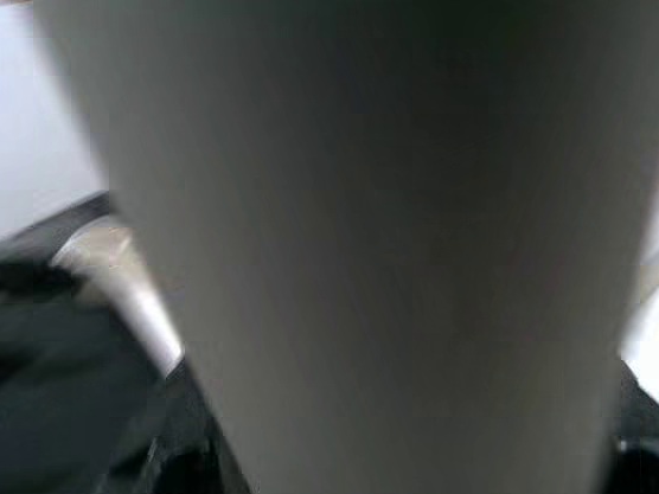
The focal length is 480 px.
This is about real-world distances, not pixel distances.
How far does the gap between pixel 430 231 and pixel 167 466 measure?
4.6 cm

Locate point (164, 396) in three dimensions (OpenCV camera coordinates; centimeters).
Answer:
(-2.5, 2.2, 7.2)

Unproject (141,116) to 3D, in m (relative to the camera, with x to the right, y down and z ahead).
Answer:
(-0.021, -0.015, 0.054)

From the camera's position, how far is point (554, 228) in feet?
0.167

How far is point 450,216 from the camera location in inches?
2.02

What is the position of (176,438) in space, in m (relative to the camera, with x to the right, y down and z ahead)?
(-0.021, 0.026, 0.065)

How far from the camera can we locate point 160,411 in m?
0.069

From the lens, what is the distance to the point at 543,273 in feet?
0.169

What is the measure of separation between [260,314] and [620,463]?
53 millimetres

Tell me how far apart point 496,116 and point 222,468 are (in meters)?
0.057

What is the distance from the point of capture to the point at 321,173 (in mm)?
51

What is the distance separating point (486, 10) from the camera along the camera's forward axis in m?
0.046

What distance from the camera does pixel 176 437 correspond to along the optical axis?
0.066 meters

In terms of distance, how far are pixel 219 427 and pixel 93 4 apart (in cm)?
5.5

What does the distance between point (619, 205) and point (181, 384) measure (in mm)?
64

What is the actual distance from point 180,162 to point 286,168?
0.043 ft

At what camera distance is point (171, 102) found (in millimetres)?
53

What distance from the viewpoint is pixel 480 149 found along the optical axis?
0.163 feet
